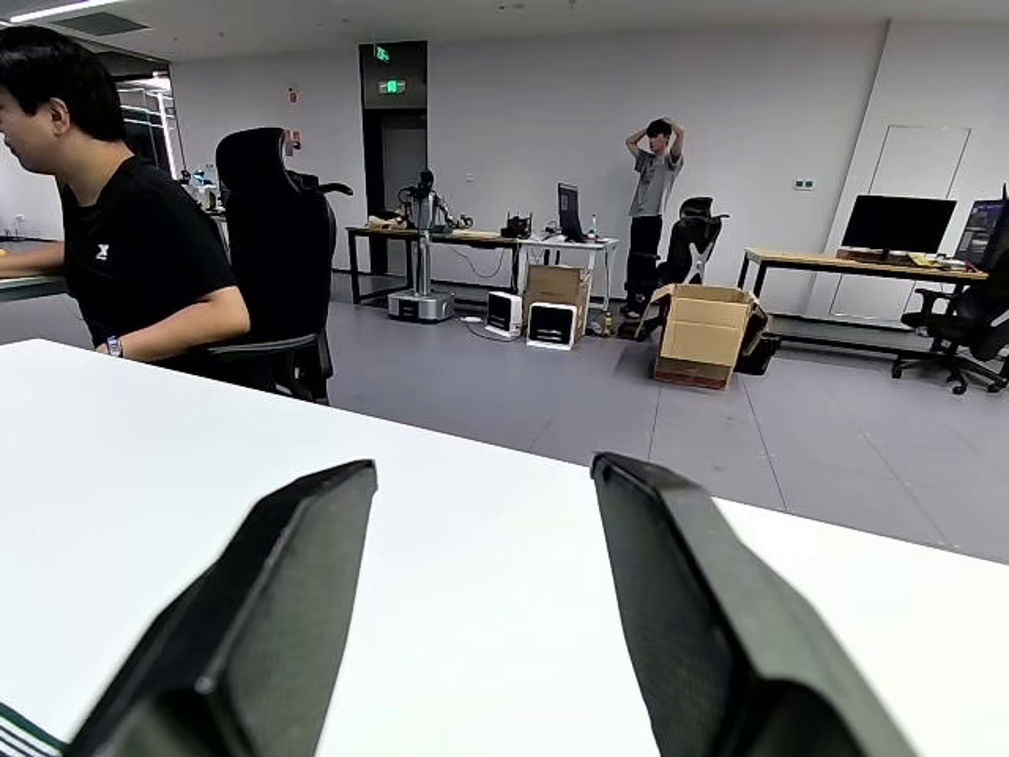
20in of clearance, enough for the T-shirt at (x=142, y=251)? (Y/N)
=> Y
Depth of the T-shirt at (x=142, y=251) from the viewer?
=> 0.855m
